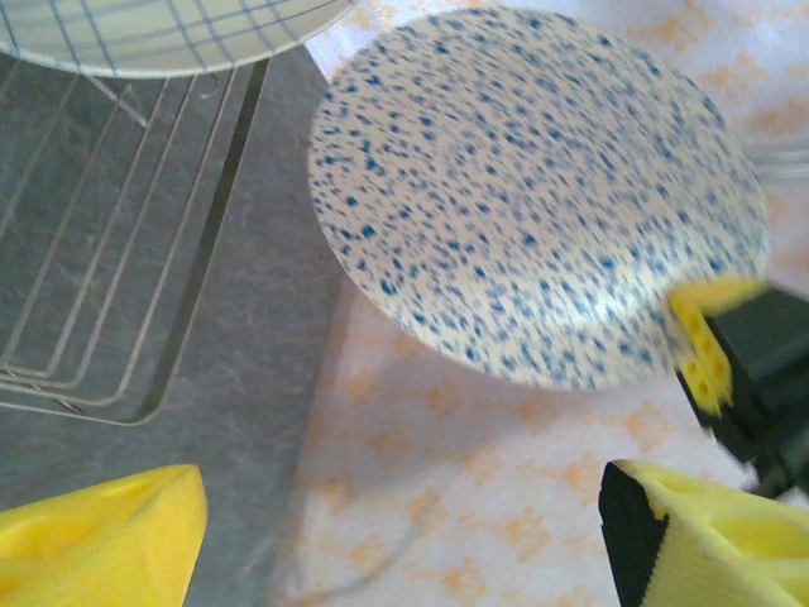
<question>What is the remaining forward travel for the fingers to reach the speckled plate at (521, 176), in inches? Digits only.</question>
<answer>8.4</answer>
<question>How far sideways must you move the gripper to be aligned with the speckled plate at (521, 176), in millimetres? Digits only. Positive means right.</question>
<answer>64</answer>
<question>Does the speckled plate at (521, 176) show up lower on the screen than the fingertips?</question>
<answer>no</answer>
